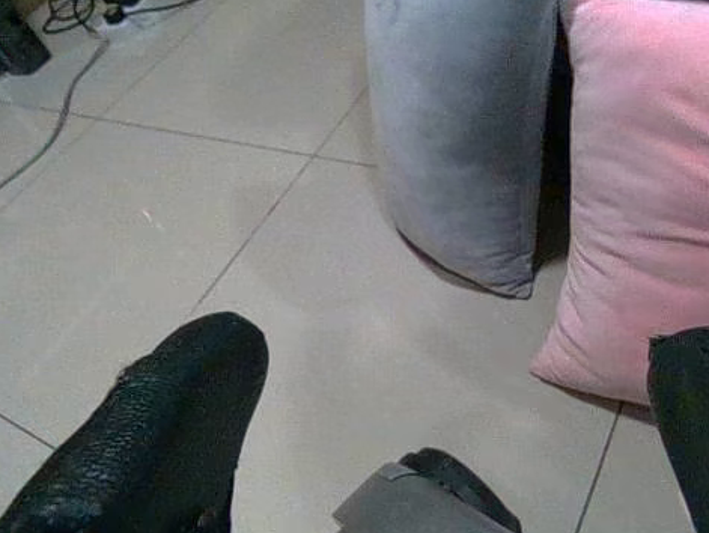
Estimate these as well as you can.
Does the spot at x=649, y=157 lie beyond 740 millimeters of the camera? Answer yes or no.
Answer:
No
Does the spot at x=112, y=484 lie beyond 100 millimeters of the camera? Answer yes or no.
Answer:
No
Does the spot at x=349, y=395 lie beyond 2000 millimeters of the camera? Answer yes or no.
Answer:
No
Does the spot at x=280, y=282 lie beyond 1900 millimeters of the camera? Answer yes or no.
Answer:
No
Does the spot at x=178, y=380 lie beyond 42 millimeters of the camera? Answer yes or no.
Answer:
Yes
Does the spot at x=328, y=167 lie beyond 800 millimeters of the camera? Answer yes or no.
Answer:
Yes
